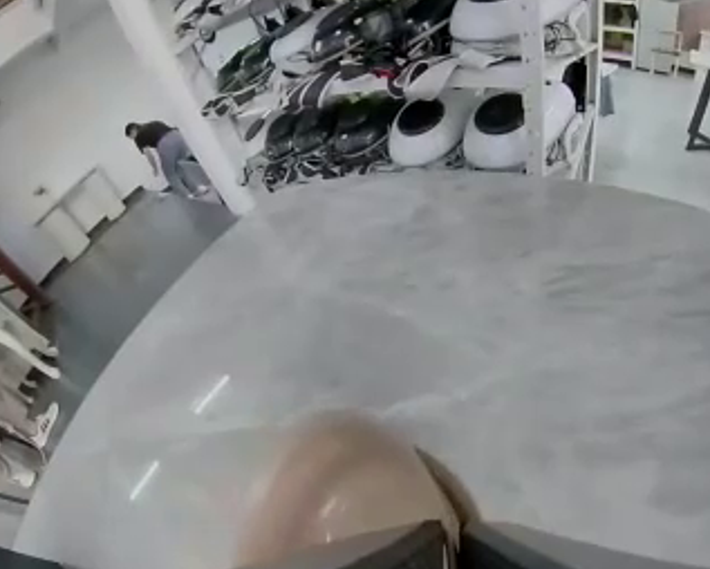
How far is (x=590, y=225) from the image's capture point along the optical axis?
0.28 m

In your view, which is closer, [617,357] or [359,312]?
[617,357]

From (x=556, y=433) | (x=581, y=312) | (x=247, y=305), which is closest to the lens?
(x=556, y=433)

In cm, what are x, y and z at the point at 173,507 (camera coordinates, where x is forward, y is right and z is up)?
(23.7, -16.1, -17.1)

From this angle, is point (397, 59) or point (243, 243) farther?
point (397, 59)

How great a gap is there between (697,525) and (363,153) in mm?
1588

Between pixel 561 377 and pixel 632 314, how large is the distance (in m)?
0.08

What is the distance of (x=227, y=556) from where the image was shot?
19.0 cm

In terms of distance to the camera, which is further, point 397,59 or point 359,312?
point 397,59

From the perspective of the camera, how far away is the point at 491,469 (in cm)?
16.5

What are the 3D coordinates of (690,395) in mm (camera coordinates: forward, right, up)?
(136, 209, -62)

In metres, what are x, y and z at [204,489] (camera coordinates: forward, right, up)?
(0.237, -0.127, -0.153)

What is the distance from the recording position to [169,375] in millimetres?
358

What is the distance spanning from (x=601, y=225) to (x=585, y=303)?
0.11 metres

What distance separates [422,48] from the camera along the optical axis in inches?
39.75

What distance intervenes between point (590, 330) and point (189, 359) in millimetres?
387

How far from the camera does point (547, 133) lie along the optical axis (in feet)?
2.90

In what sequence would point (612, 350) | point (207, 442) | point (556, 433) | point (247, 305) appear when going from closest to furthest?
point (556, 433) < point (612, 350) < point (207, 442) < point (247, 305)

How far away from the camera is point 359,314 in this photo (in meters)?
0.30

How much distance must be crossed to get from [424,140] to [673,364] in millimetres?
1224

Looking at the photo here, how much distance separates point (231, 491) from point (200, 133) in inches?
99.51

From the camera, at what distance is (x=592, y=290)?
0.23 metres

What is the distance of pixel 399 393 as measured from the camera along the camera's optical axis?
9.05 inches
